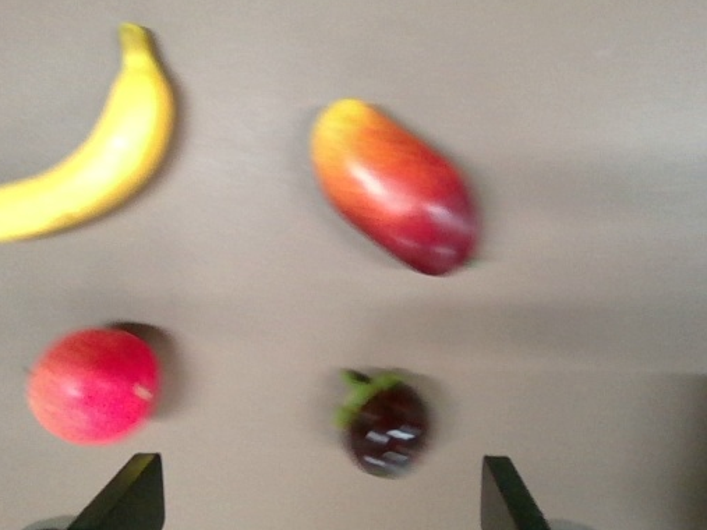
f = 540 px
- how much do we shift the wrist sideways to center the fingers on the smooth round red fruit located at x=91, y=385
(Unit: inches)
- It comes to 6.0 inches to the left.
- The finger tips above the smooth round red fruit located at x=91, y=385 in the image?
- No.
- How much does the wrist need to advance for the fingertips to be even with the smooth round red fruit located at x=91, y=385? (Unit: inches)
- Close to 6.5 inches.
